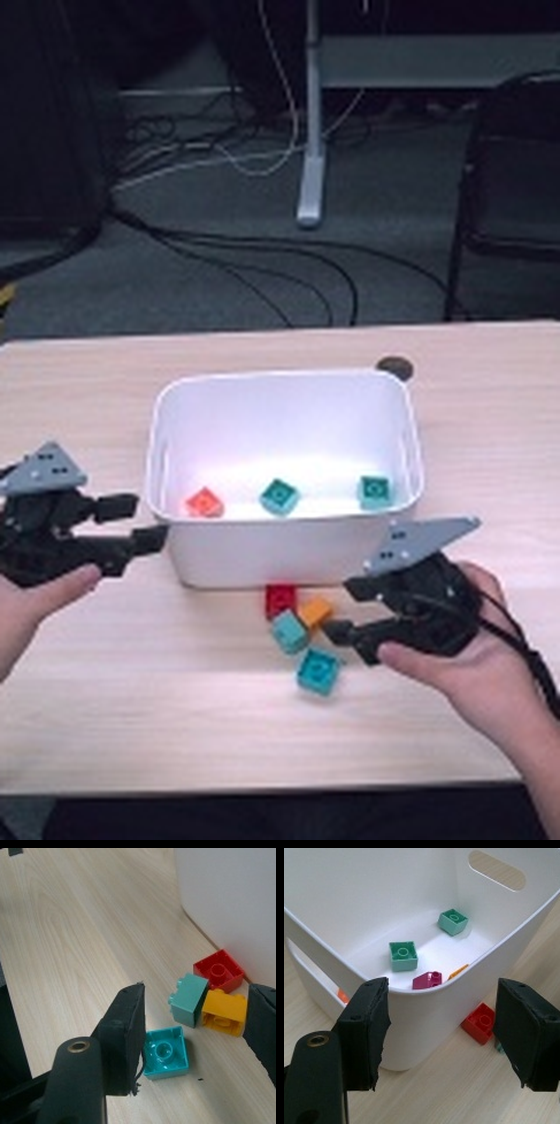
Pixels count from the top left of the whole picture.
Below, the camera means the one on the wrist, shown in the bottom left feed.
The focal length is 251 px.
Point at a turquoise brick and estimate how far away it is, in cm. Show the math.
Position in the image: (164, 1052)
Edge pixels: (160, 1029), (167, 1077)
Span in the image = √((167 − 160)² + (1077 − 1029)²) = 49 px
Real span ≈ 3.5 cm
Distance = focal length × real span ÷ span in the image = 251 × 3.5 ÷ 49 = 17.9 cm
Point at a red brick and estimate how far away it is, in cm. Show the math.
Position in the image: (220, 970)
Edge pixels: (206, 957), (235, 989)
Span in the image = √((235 − 206)² + (989 − 957)²) = 43 px
Real span ≈ 3.8 cm
Distance = focal length × real span ÷ span in the image = 251 × 3.8 ÷ 43 = 22.2 cm
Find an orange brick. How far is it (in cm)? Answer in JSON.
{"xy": [224, 1012], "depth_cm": 18.1}
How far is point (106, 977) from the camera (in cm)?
24.6
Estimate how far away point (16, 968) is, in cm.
26.3
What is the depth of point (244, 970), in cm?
21.1
